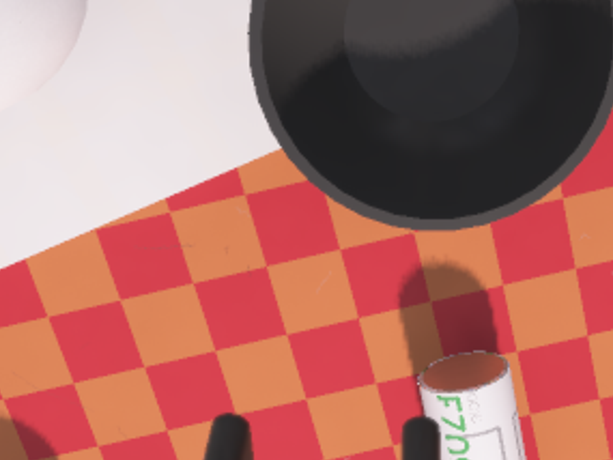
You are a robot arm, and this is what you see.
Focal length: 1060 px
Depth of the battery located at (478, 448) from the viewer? ~11.1 inches
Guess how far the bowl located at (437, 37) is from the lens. ~10.7 inches
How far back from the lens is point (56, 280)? ~12.0 inches
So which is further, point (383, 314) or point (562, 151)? point (383, 314)
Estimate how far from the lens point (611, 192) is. ~11.3 inches
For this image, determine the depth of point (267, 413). ~12.3 inches
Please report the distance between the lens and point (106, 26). ~11.1 inches
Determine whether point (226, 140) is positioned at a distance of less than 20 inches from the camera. yes
